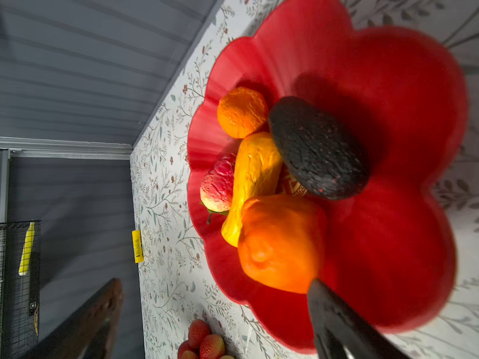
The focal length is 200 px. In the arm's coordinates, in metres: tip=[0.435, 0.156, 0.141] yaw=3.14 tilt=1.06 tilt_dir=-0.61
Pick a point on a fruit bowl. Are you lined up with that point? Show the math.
Fruit bowl: pixel (390, 124)
Where the gripper would land if lowered straight down: (303, 257)
Error right in the image: about 0.043 m
Error up in the image: about 0.080 m
Image right, in the arm's axes = (cos(yaw), sin(yaw)) = (cos(3.14), sin(3.14)) = (-1.000, 0.002)
Image up, in the arm's axes = (-sin(yaw), cos(yaw)) = (-0.002, -1.000)
Move = error right * image right + error up * image up = 0.043 * (-1.000, 0.002) + 0.080 * (-0.002, -1.000) = (-0.043, -0.080) m
Goal = tip + move = (0.435, 0.156) + (-0.043, -0.080) = (0.392, 0.076) m
Distance to move = sqrt((-0.043)^2 + (-0.080)^2) = 0.091 m
Lined up (within 0.02 m)? 0.091 >= 0.02, so no
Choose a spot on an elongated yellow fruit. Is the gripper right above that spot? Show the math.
Elongated yellow fruit: pixel (252, 173)
Where the gripper would land if lowered straight down: (303, 257)
Error right in the image: about -0.055 m
Error up in the image: about 0.056 m
Image right, in the arm's axes = (cos(yaw), sin(yaw)) = (cos(3.14), sin(3.14)) = (-1.000, 0.002)
Image up, in the arm's axes = (-sin(yaw), cos(yaw)) = (-0.002, -1.000)
Move = error right * image right + error up * image up = -0.055 * (-1.000, 0.002) + 0.056 * (-0.002, -1.000) = (0.055, -0.056) m
Goal = tip + move = (0.435, 0.156) + (0.055, -0.056) = (0.490, 0.100) m
Distance to move = sqrt(0.055^2 + (-0.056)^2) = 0.078 m
Lined up (within 0.02 m)? 0.078 >= 0.02, so no
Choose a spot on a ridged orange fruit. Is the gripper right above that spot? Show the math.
Ridged orange fruit: pixel (281, 246)
Where the gripper would land if lowered straight down: (303, 257)
Error right in the image: about -0.008 m
Error up in the image: about 0.007 m
Image right, in the arm's axes = (cos(yaw), sin(yaw)) = (cos(3.14), sin(3.14)) = (-1.000, 0.002)
Image up, in the arm's axes = (-sin(yaw), cos(yaw)) = (-0.002, -1.000)
Move = error right * image right + error up * image up = -0.008 * (-1.000, 0.002) + 0.007 * (-0.002, -1.000) = (0.008, -0.007) m
Goal = tip + move = (0.435, 0.156) + (0.008, -0.007) = (0.443, 0.149) m
Distance to move = sqrt(0.008^2 + (-0.007)^2) = 0.011 m
Lined up (within 0.02 m)? 0.011 < 0.02, so yes
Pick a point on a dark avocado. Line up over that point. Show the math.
Dark avocado: pixel (318, 149)
Where the gripper would land if lowered straight down: (303, 257)
Error right in the image: about 0.010 m
Error up in the image: about 0.068 m
Image right, in the arm's axes = (cos(yaw), sin(yaw)) = (cos(3.14), sin(3.14)) = (-1.000, 0.002)
Image up, in the arm's axes = (-sin(yaw), cos(yaw)) = (-0.002, -1.000)
Move = error right * image right + error up * image up = 0.010 * (-1.000, 0.002) + 0.068 * (-0.002, -1.000) = (-0.010, -0.068) m
Goal = tip + move = (0.435, 0.156) + (-0.010, -0.068) = (0.425, 0.088) m
Distance to move = sqrt((-0.010)^2 + (-0.068)^2) = 0.069 m
Lined up before moving (within 0.02 m)? 0.069 >= 0.02, so no
